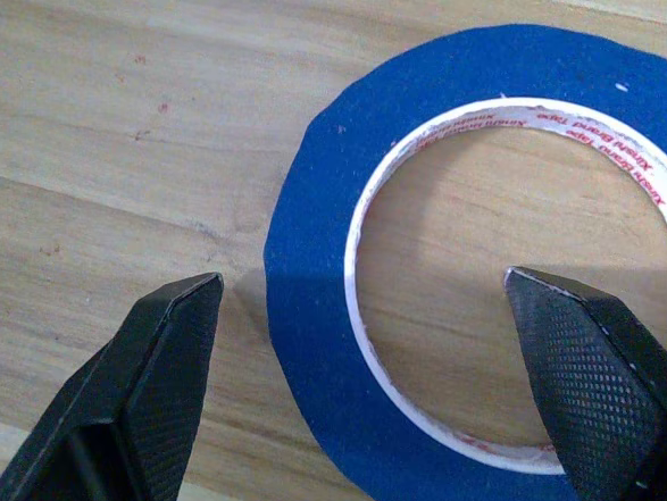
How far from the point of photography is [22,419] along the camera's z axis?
11.0 cm

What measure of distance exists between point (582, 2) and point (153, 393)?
0.478ft

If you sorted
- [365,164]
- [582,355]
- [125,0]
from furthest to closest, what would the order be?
1. [125,0]
2. [365,164]
3. [582,355]

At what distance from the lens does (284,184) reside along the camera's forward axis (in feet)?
0.34

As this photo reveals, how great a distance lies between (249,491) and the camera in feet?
0.35

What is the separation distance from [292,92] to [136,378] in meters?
0.09

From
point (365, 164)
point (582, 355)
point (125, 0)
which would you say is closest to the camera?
point (582, 355)

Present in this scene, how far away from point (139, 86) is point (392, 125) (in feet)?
0.24

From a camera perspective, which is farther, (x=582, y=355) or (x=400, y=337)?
(x=400, y=337)

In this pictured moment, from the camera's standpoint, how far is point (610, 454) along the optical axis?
67 millimetres

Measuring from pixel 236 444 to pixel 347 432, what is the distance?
0.098 feet

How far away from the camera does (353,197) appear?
0.338 ft

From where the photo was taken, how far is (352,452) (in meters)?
0.10

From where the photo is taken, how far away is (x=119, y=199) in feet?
0.39

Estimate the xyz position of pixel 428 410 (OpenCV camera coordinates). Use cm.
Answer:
(2.2, 3.8, 10.5)

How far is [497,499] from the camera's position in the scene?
0.09m

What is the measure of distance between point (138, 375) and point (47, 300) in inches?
2.81

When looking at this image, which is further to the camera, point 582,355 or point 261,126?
point 261,126

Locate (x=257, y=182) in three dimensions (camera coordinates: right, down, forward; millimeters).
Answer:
(-20, -18, 118)

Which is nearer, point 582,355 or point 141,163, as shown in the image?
point 582,355

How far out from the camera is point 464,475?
0.09 metres

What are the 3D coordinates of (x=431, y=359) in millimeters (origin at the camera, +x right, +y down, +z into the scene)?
(23, 26, 107)

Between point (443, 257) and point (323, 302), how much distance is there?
0.113 ft
